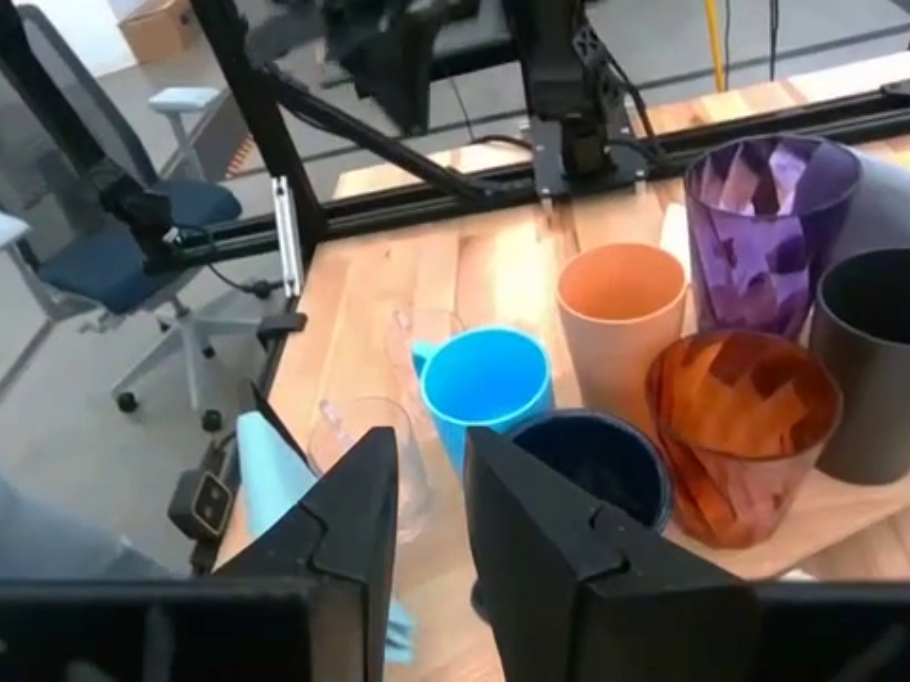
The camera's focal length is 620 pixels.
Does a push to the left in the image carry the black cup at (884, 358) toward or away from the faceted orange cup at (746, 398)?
Toward
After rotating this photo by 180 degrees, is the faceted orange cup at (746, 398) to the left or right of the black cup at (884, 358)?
Right
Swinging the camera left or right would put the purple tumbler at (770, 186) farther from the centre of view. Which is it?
Left
